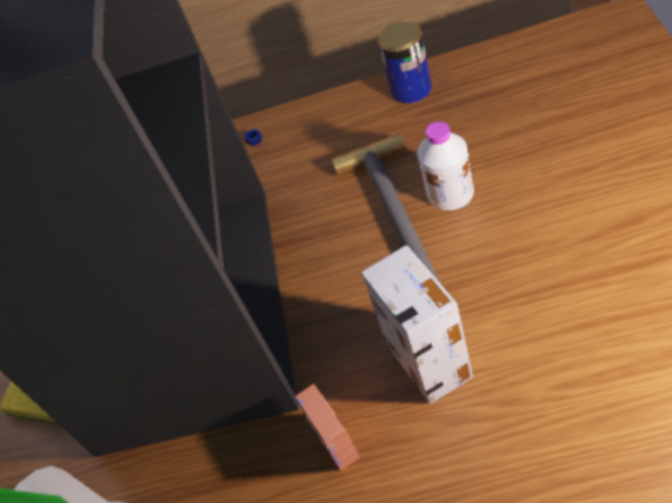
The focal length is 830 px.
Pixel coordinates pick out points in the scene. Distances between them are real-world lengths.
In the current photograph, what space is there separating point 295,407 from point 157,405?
0.175 metres

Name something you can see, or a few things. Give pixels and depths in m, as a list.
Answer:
- can (406, 62): 1.262 m
- box (419, 323): 0.908 m
- bottle (446, 167): 1.127 m

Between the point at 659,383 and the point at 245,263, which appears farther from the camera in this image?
the point at 245,263

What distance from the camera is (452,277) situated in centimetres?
113.7

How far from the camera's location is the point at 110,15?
0.969 m

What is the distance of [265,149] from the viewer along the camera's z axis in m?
1.352

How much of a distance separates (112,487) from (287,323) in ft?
1.027

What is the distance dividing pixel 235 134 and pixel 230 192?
0.123m

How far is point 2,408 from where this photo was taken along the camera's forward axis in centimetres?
113.8

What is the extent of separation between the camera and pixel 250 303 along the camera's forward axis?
45.69 inches

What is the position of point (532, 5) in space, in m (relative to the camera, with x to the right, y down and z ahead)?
(0.403, -0.508, 1.740)

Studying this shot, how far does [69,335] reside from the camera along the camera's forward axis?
86.2cm

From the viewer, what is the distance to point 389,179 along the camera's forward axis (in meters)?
1.234

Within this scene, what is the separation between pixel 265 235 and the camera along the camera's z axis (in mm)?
1225

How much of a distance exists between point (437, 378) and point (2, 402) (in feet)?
1.996

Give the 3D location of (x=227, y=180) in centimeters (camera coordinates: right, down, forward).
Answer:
(-16.4, -10.7, 123.6)
